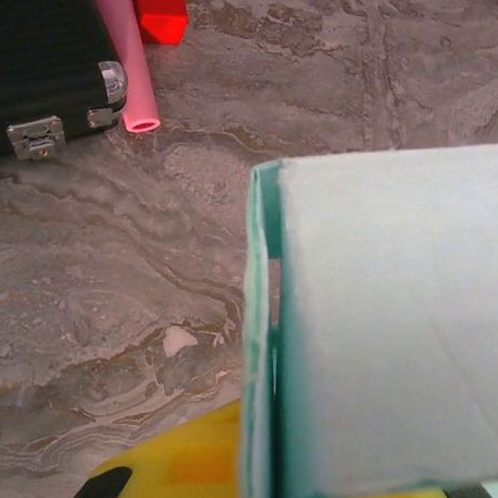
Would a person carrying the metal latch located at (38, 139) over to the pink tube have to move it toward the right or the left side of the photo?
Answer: Right
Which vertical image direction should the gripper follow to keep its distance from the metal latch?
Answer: Down
